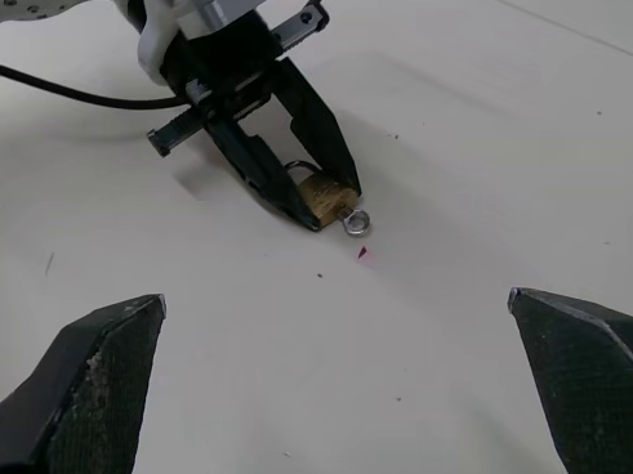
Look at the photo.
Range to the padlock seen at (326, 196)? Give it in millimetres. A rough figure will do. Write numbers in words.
Two hundred forty-five millimetres
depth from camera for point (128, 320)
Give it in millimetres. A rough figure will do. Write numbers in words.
Eighty-one millimetres
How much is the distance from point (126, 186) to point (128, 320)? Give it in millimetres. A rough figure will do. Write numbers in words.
Two hundred five millimetres
